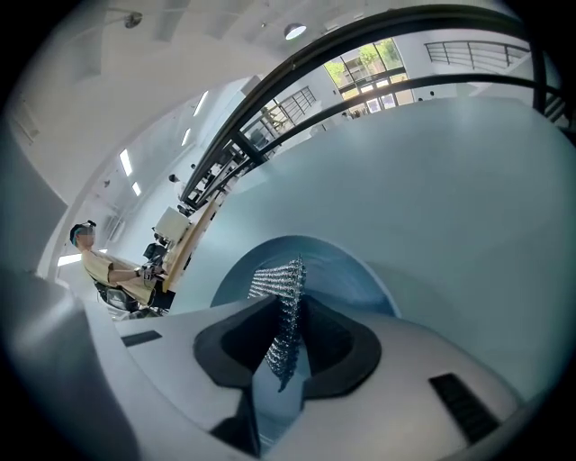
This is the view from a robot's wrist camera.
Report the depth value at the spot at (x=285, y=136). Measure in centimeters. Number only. 54.9
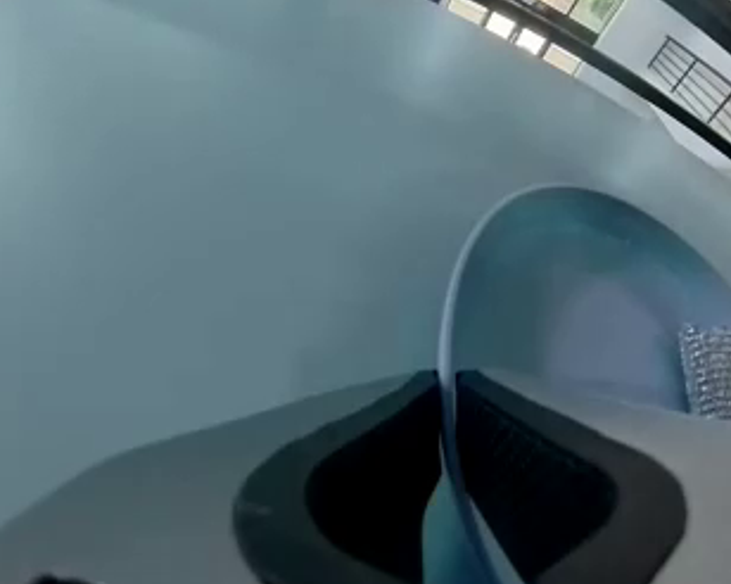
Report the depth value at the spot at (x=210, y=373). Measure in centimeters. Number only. 12.5
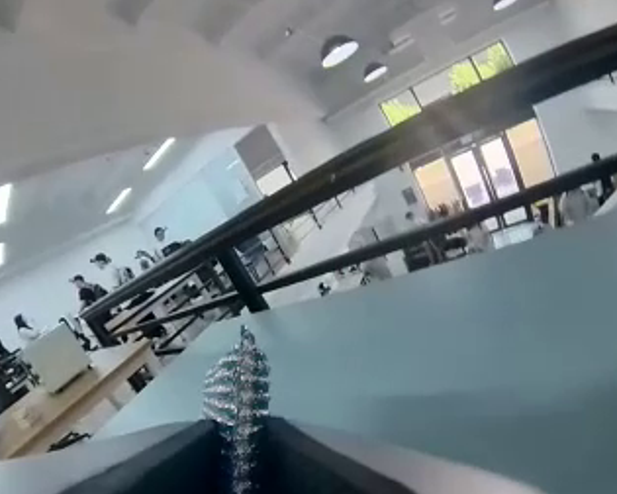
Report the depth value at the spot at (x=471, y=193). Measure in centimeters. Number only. 626.9
